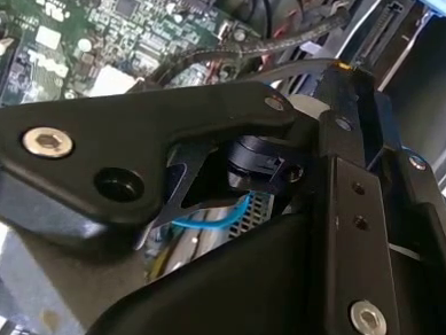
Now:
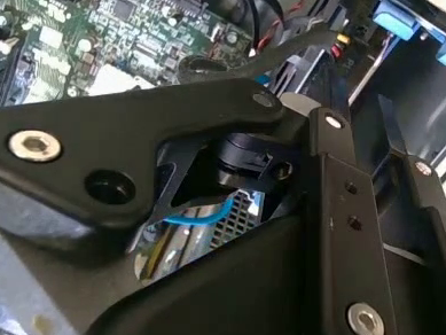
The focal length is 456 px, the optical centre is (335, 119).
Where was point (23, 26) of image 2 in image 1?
[18, 26]
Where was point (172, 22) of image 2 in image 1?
[178, 19]
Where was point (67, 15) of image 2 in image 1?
[65, 14]
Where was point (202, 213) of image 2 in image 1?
[213, 216]
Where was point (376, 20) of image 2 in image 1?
out of view
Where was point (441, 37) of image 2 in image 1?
out of view
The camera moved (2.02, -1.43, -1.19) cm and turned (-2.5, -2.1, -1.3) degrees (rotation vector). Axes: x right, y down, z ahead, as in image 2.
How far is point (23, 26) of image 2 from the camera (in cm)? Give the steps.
Match in image 1: (18, 26)
Lens distortion: too large to triangulate
Depth ≈ 31.2 cm
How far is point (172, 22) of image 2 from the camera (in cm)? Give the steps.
Match in image 1: (178, 19)
Lens distortion: small
Corrected for the turn = (178, 19) rotated by (2.5, 2.1, 1.3) degrees = (197, -4)
Parallax in y = -4 - 22 = -26 px
Pixels from centre = -4 - 119 = -123 px
Depth = (focal length · move down - pixels from centre · move ahead) / parallax = (456 · (-1.43) - (-123) · (-1.19)) / (-26) = (-652.08 - 146.37) / (-26) = -798.45 / (-26) = 30.7 cm
